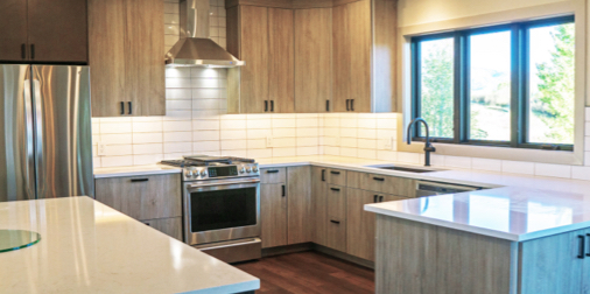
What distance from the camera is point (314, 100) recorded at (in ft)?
19.1

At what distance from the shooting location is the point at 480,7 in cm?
475

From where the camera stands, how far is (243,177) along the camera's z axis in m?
5.23

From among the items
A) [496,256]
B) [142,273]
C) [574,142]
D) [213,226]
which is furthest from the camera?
[213,226]

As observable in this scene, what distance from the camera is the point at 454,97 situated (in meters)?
5.12

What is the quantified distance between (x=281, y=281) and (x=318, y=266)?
55 cm

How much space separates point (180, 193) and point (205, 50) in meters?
1.27

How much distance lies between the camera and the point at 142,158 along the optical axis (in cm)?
545

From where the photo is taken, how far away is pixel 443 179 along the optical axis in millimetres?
4310

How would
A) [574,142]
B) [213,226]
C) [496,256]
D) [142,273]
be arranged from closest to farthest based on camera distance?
[142,273] → [496,256] → [574,142] → [213,226]

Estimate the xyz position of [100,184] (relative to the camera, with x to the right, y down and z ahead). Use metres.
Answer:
(-1.50, 0.29, 4.68)

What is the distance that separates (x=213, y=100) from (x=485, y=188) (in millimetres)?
2761

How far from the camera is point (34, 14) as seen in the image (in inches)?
176

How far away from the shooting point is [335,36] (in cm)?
575

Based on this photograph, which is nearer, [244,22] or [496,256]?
[496,256]

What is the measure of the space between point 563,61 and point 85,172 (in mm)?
3520

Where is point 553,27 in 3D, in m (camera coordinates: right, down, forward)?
(1.79, -0.83, 4.34)

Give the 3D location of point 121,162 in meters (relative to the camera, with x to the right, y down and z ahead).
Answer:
(-1.52, 0.14, 5.33)

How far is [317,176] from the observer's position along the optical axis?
5.54 m

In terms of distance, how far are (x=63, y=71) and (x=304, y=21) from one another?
2.34 meters

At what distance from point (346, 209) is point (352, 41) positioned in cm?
151

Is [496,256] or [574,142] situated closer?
[496,256]

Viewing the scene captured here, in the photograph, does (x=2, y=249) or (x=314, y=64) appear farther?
(x=314, y=64)
